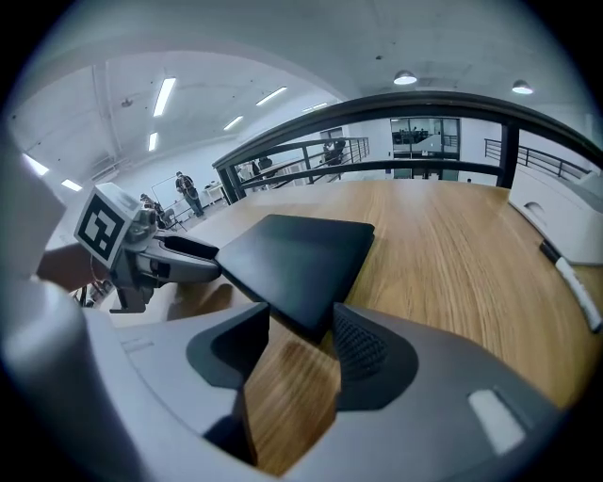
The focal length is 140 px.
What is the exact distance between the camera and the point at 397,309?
9.7 cm

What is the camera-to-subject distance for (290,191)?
1.654 feet

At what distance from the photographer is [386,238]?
17.1cm

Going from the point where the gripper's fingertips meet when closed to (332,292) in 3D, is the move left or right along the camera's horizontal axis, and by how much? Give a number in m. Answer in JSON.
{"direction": "right", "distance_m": 0.032}

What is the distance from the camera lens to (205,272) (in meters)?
0.158

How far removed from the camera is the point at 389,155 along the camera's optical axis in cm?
560.8

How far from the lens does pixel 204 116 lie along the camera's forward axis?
361.4 centimetres

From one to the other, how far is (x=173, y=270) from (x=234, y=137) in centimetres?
755.4

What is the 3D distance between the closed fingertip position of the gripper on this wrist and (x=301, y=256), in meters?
0.052

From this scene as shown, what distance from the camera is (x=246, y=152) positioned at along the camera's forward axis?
0.725 m

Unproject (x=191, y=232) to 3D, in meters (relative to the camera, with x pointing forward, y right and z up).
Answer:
(0.440, -0.397, 0.011)

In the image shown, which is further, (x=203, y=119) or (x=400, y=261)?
(x=203, y=119)

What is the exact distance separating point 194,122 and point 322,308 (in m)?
6.879

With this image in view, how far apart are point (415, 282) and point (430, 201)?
205 millimetres

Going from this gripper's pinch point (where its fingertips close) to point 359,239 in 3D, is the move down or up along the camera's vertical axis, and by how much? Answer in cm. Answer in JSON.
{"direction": "up", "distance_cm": 4.8}

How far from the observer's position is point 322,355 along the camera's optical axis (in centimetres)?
8.5

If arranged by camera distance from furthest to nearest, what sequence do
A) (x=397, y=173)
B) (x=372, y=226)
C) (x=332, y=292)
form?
(x=397, y=173), (x=372, y=226), (x=332, y=292)

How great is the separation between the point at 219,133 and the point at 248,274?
7179 mm

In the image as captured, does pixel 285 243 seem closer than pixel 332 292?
No

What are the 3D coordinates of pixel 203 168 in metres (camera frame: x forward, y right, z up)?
(4.686, -3.914, 2.665)

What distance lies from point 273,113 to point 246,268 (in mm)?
6418

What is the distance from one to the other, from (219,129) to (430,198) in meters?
7.241

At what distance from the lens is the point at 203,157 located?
4.590 meters

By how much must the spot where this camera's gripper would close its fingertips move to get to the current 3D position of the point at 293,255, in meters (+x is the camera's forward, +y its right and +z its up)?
(0.048, -0.002, 0.031)

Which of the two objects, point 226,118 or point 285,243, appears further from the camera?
point 226,118

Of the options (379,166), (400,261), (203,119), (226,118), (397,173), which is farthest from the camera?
(397,173)

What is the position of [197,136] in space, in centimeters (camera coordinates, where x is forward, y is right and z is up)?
(408.7, -401.7, 382.4)
